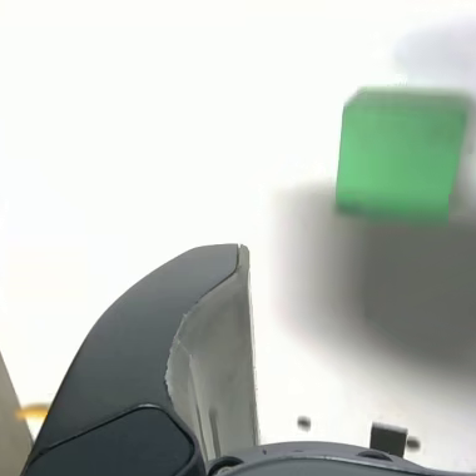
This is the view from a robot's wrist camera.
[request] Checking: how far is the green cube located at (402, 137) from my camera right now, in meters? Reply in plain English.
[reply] The z-distance from the camera to the green cube located at (402, 137) is 0.178 m.
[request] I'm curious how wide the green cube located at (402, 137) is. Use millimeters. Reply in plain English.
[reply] For the green cube located at (402, 137), the width is 42 mm.
